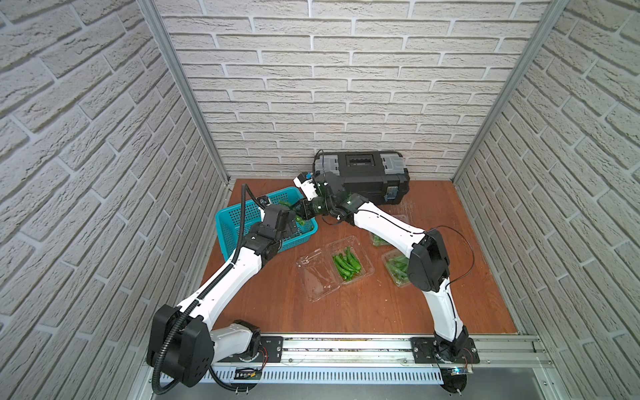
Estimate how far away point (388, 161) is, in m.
1.06
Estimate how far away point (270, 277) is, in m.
0.90
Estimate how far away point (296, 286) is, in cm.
88.6
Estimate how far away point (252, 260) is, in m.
0.54
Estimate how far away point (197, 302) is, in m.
0.44
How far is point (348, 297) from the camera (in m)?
0.86
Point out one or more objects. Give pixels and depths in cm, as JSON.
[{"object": "clear clamshell container with peppers", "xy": [326, 268], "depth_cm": 96.0}, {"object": "black grey toolbox", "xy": [383, 175], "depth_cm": 100.9}]
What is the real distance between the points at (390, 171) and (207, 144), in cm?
81.5
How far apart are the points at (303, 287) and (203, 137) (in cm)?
76.1
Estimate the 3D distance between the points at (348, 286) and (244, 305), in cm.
37.1
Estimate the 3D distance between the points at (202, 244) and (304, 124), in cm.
68.2
